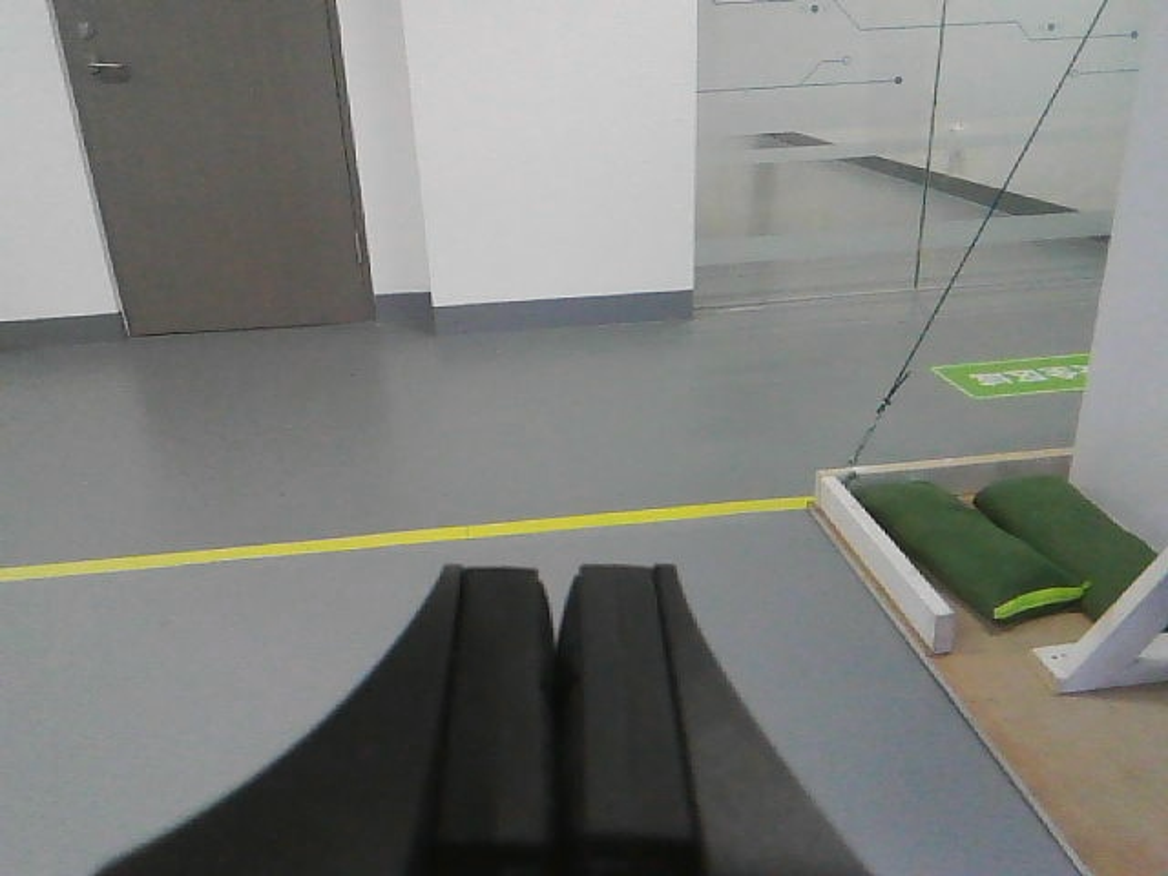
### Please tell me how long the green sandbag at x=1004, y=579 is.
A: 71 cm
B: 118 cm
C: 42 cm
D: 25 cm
C

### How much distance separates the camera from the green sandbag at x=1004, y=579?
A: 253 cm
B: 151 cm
B

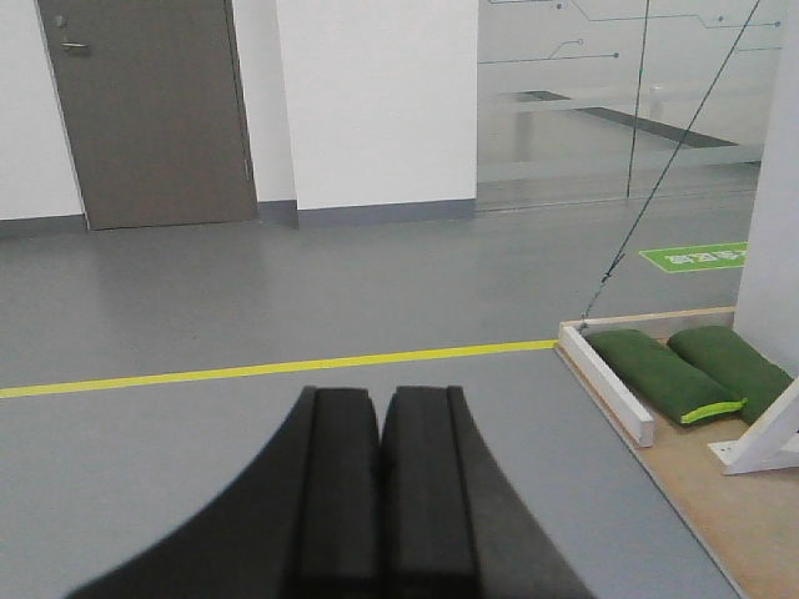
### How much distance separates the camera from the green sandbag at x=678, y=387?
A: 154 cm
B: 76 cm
A

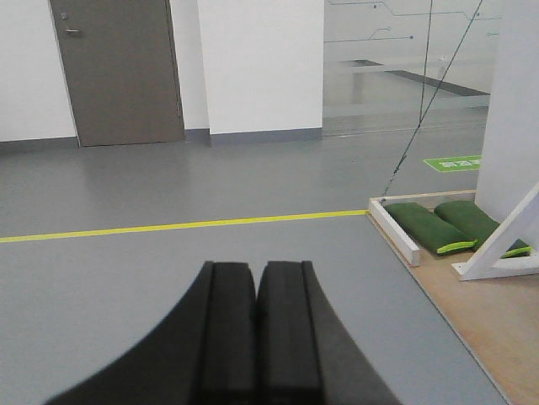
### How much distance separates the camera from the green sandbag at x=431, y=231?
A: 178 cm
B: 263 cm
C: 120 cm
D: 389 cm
A

